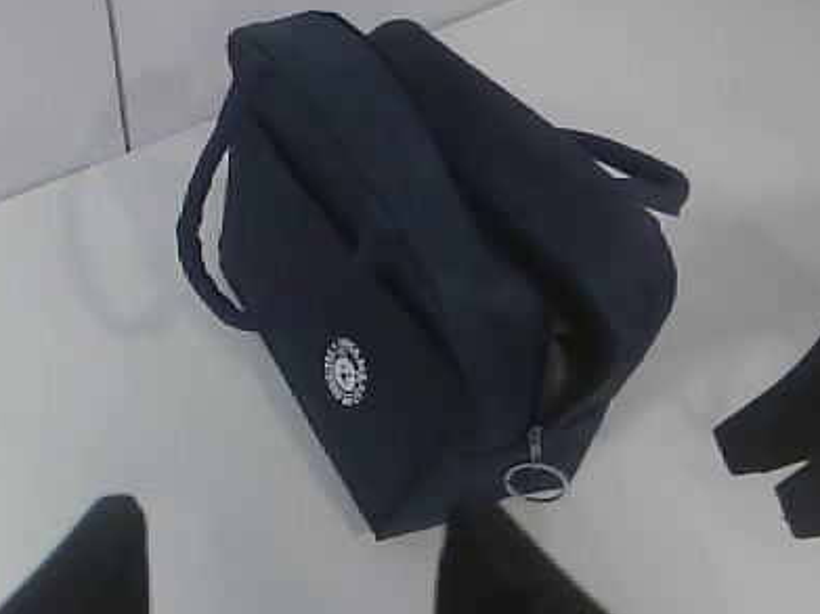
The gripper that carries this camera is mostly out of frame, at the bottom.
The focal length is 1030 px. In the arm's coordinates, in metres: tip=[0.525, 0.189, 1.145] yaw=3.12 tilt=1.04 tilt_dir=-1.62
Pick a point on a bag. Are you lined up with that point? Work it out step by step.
Bag: at (443, 309)
Going straight down, the gripper lands: below the picture
Gap right in the picture ≈ 0.072 m
Gap up in the picture ≈ 0.205 m
Picture right, in the arm's axes = (cos(yaw), sin(yaw)) = (cos(3.12), sin(3.12)) = (-1.000, 0.022)
Picture up, in the arm's axes = (-sin(yaw), cos(yaw)) = (-0.022, -1.000)
Move = gap right × picture right + gap up × picture up = 0.072 × (-1.000, 0.022) + 0.205 × (-0.022, -1.000) = (-0.077, -0.203) m
Goal = tip + move = (0.525, 0.189) + (-0.077, -0.203) = (0.448, -0.014) m
Length of the move = √((-0.077)² + (-0.203)²) = 0.217 m
Lined up (within 0.02 m)? 0.217 ≥ 0.02, so no
